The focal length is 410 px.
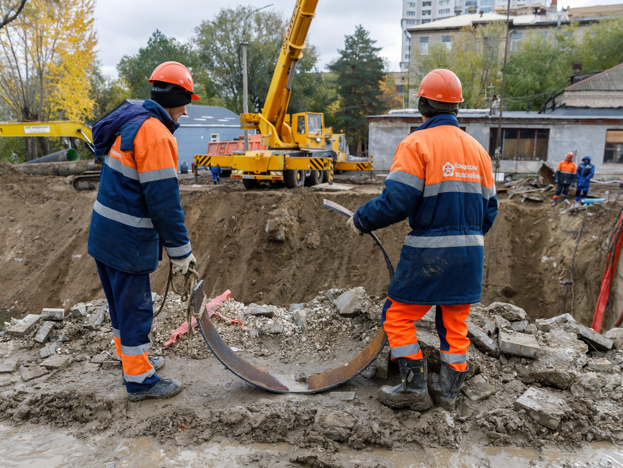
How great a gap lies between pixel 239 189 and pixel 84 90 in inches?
517

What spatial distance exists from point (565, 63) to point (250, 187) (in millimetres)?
31412

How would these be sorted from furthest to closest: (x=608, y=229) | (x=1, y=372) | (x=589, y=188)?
(x=589, y=188), (x=608, y=229), (x=1, y=372)

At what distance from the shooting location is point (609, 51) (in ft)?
104

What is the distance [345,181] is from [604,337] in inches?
446

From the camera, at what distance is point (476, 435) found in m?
2.34

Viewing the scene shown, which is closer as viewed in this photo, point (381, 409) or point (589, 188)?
point (381, 409)

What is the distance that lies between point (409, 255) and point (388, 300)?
38cm

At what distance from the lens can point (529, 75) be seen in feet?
101

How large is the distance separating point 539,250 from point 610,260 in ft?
8.90

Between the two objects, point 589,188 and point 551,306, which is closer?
point 551,306

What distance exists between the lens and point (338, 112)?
3408 cm

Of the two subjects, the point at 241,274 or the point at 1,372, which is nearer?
the point at 1,372

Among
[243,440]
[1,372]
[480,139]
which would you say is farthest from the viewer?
[480,139]

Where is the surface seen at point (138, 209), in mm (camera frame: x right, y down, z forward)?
(-1083, -156, 2575)

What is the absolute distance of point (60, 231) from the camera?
10199 millimetres

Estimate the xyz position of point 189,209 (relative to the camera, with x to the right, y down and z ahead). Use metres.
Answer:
(-3.10, -0.62, 10.40)

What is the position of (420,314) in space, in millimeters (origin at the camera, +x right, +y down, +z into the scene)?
(666, 489, 2499)

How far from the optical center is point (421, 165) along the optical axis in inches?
91.2

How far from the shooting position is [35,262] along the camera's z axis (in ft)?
30.5

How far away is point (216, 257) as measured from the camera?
30.1 ft

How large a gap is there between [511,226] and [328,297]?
22.4 feet

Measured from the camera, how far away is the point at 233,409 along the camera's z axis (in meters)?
2.51
